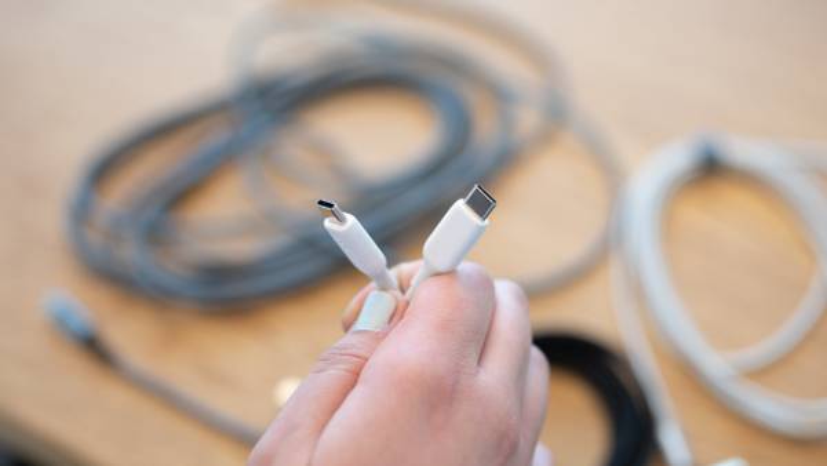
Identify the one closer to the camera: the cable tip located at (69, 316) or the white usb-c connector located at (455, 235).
The white usb-c connector.
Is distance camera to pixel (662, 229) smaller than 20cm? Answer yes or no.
No.
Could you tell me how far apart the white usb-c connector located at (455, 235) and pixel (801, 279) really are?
21.7cm.
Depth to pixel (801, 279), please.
42.0cm.
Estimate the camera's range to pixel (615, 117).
49.8cm.
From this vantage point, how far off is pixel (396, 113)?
53.4cm.
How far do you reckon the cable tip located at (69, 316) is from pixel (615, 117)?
27.9cm.
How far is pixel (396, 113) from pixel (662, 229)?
16.5cm.
